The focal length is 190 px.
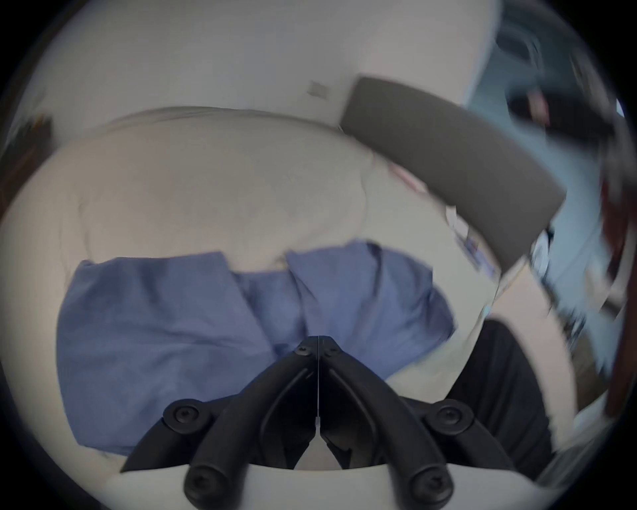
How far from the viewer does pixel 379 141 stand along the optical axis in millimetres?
1042

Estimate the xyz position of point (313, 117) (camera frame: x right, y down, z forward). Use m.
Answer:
(-0.041, -1.034, 1.163)

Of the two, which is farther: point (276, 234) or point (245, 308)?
point (276, 234)

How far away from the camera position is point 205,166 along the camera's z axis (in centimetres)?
32.7

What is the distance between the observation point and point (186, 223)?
0.720 feet

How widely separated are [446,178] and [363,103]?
85.7cm

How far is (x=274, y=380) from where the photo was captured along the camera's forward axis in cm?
6.5

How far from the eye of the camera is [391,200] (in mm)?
595

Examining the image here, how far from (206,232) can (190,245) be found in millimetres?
31

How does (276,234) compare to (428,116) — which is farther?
(428,116)

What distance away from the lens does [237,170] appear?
1.179 ft

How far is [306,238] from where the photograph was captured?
29.5 cm

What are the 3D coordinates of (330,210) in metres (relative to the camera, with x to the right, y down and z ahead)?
(0.024, -0.094, 0.382)

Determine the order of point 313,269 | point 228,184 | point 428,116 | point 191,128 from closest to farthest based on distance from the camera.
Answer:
point 313,269 < point 228,184 < point 191,128 < point 428,116

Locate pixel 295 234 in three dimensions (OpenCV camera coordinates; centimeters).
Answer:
(-3.7, -3.4, 29.2)

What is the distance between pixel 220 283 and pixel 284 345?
9.6 centimetres

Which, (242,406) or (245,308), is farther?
(245,308)

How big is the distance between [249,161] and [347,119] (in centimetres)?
123.8

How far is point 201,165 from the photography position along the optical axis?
1.068 feet

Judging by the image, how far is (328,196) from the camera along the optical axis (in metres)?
0.424

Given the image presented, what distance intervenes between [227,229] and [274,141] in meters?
0.510

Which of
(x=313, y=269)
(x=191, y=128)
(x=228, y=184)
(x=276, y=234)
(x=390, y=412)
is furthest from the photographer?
(x=191, y=128)

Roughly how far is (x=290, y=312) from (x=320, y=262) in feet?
0.286
